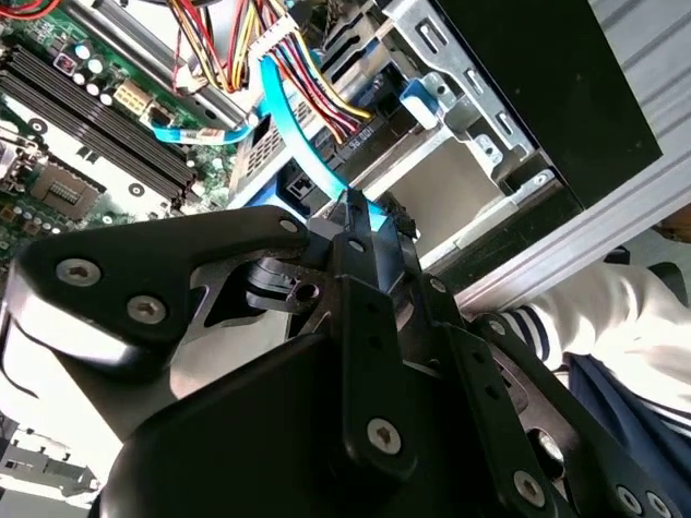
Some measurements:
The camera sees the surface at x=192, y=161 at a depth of 32.0 cm.
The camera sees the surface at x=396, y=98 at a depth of 17.5 cm.
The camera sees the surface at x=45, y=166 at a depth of 32.0 cm.
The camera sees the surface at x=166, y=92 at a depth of 30.2 cm.
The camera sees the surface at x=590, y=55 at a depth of 14.9 cm.
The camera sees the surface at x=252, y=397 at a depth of 6.8 cm.
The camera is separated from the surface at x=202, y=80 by 29.0 cm.
